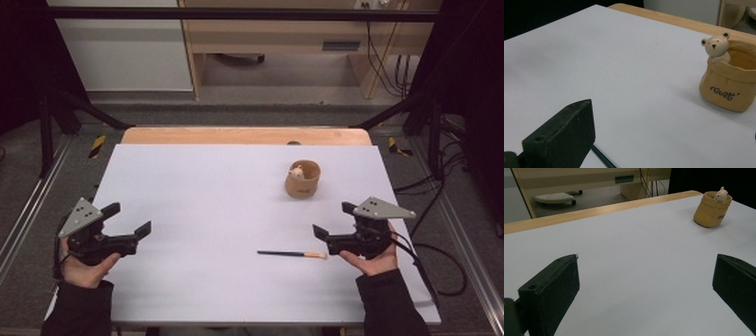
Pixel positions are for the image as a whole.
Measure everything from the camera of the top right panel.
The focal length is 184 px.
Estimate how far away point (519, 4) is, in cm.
90.8
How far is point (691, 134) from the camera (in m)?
0.240
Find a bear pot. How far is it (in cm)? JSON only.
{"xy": [734, 73], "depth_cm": 21.7}
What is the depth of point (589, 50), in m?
0.416
